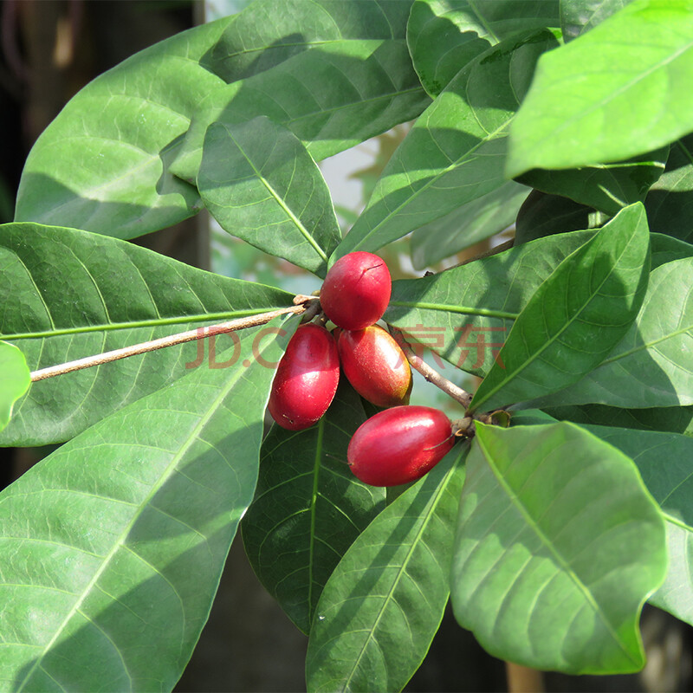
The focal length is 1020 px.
Can you estimate how wide the green leaf seen at [317, 99] actually is? In centimetres, please. A rough figure will do.
3 centimeters.
Can you estimate how wide the large green leaf seen at [555, 550] actually is? In centimetres, please. A rough figure will do.
4 centimeters.
What is the length of the cluster of red berries at its widest or tallest, whichever is longer? In centimetres, please. A rough figure will do.
5 centimeters.
Which is further off, the green leaf seen at [317, 99] or the cluster of red berries?
The green leaf.
What's the spatial distance between the green leaf seen at [317, 99] and the ripe red fruit seen at [399, 444]? In centimetres, please. A rough figure will do.
10 centimeters.
Camera distance of the large green leaf seen at [555, 550]? In centimetres, please. A rough figure will do.
17 centimeters.
length the ripe red fruit seen at [399, 444] please
In centimetres, please. A rough figure will do.
2 centimeters.
